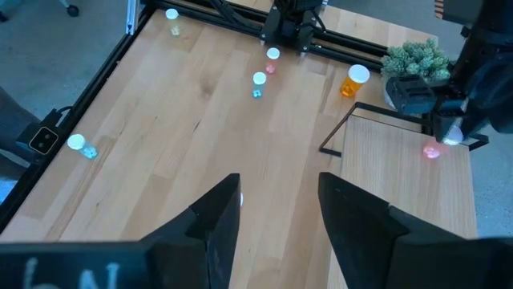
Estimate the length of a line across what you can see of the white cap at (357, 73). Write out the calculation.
Real span ≈ 4.4 cm
Edges: (349, 69), (368, 78)
Span in pixels = √((368 − 349)² + (78 − 69)²) = 21 px
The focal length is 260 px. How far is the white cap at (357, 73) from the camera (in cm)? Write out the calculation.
Depth = focal length × real span / span in pixels = 260 × 4.4 / 21 = 54.5 cm
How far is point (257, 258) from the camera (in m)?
0.454
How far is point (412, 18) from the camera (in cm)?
185.9
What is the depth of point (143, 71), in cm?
59.7
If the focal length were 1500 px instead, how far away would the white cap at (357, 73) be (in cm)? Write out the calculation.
Depth = focal length × real span / span in pixels = 1500 × 4.4 / 21 = 314.3 cm
